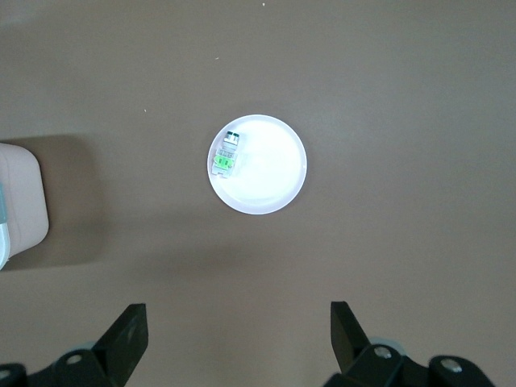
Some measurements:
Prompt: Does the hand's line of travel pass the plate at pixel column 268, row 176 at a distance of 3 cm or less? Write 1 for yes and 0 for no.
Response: 0

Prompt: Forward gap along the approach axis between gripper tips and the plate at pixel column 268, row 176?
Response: Roughly 43.4 cm.

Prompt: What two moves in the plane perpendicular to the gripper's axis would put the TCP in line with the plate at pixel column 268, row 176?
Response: Right: 3.0 cm / up: 4.4 cm.

